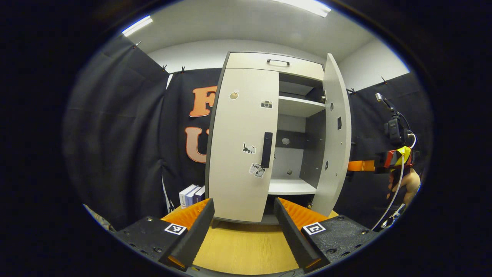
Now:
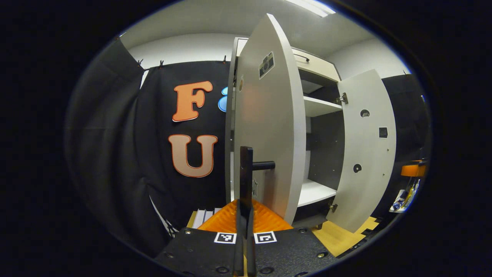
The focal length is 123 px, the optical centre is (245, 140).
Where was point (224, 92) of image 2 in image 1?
hidden
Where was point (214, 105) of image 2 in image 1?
hidden
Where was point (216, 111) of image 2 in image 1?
hidden
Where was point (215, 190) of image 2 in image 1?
hidden
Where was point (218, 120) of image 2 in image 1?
hidden
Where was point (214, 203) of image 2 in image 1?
hidden
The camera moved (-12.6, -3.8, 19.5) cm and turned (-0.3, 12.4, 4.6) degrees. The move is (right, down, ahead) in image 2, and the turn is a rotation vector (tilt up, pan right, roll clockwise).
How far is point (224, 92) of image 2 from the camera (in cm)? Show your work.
In image 1: hidden, so can't triangulate
Depth ~ 39.7 cm
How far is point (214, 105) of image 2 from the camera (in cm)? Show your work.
In image 1: hidden, so can't triangulate
Depth ~ 38.9 cm
